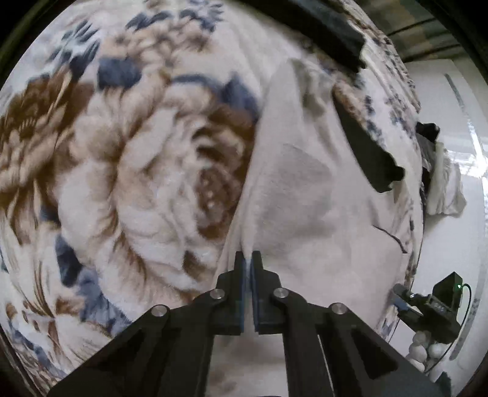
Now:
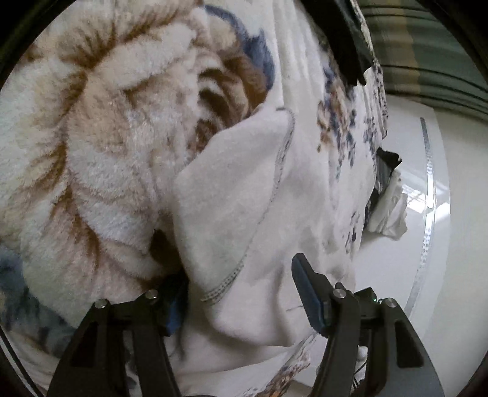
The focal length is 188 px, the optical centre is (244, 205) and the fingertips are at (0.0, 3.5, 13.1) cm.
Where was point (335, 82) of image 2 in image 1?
[335, 78]
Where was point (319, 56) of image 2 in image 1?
[307, 62]
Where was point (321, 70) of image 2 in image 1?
[312, 74]
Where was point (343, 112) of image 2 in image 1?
[355, 104]
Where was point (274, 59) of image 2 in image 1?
[254, 91]
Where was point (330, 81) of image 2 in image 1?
[327, 80]
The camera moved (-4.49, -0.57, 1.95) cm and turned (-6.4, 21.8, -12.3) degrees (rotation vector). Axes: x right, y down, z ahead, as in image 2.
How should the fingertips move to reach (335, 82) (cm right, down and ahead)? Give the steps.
Match in image 1: (335, 78)
Lens distortion: too large to triangulate
Estimated depth: about 20.6 cm
Right of the camera: about 13.4 cm
Down from the camera: about -17.9 cm
Offset = (right, down, depth) - fingertips = (13.4, -17.9, 20.6) - (0.0, 3.5, 13.1) = (13.4, -21.4, 7.5) cm
Between the fingers? no
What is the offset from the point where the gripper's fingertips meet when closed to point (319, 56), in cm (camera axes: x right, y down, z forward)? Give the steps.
Match in image 1: (307, 62)
Lens distortion: large, but it has little effect on this depth
With the camera's turn undone = (307, 62) rotated by (6.4, -21.8, 12.3) degrees = (267, 50)
Parallax in x = 267 - 319 = -52 px
Pixels from centre = 267 - 244 = 23 px
Depth = (focal length * move right - pixels from centre * move ahead) / parallax = (188 * (-4.49) - 23 * 1.95) / (-52) = (-844.12 - 44.85) / (-52) = -888.97 / (-52) = 17.1 cm
Right of the camera: about 9.8 cm
Down from the camera: about -19.3 cm
Offset = (right, down, depth) - fingertips = (9.8, -19.3, 17.1) - (0.0, 3.5, 13.1) = (9.8, -22.8, 4.0) cm
Between the fingers? no
